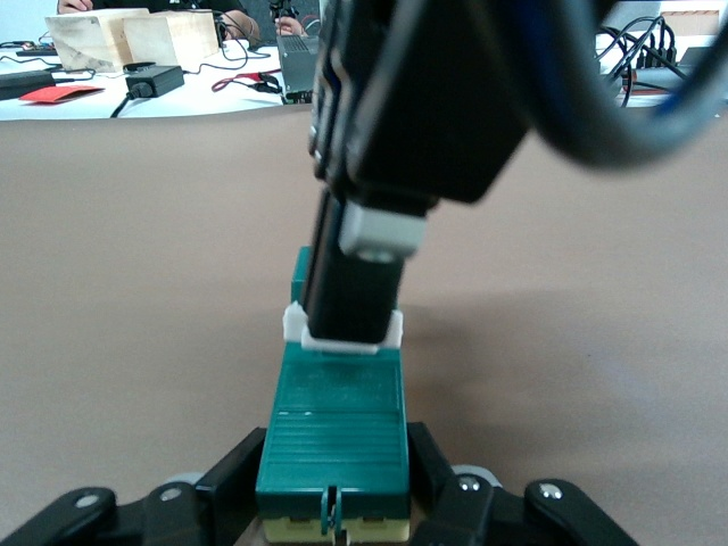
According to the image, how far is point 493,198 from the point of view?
1.099 feet

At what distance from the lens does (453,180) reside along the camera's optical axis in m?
0.103

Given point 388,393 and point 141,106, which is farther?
point 141,106

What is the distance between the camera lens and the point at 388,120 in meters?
0.090

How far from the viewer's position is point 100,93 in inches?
26.94

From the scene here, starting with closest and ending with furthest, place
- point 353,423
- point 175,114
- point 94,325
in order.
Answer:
point 353,423 < point 94,325 < point 175,114

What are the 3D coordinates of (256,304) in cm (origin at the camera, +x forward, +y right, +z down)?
(23.5, -5.9, 1.4)

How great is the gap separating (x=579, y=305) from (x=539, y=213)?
0.106 m

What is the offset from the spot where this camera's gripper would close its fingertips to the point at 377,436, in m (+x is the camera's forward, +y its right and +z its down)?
(-0.034, 0.013, -0.015)

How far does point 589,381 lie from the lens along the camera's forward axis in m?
0.185

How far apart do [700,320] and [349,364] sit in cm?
18.1

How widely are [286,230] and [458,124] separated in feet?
0.724

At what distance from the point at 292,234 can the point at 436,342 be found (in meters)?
0.135

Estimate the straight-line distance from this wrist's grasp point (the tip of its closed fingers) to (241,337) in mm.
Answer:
78

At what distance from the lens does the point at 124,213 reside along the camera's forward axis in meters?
0.331

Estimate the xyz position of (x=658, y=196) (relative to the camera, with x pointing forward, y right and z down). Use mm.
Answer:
(331, 220, -62)

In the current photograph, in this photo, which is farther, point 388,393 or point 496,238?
point 496,238

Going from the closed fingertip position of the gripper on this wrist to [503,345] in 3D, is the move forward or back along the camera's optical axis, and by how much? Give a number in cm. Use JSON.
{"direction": "forward", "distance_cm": 4.0}

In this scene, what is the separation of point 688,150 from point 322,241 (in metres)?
0.434

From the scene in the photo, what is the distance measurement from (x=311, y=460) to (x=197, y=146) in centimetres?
41.6

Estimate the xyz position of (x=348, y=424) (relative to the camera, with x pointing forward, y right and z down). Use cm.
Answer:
(13.3, -0.6, 4.4)

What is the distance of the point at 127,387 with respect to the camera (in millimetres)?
189

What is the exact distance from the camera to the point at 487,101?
0.295 feet

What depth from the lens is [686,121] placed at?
6.9cm

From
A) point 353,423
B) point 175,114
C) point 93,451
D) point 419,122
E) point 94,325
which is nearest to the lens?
point 419,122

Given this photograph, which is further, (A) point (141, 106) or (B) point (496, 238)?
(A) point (141, 106)

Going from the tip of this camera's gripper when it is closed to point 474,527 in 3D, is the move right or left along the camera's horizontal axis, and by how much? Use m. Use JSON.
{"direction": "right", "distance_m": 0.034}
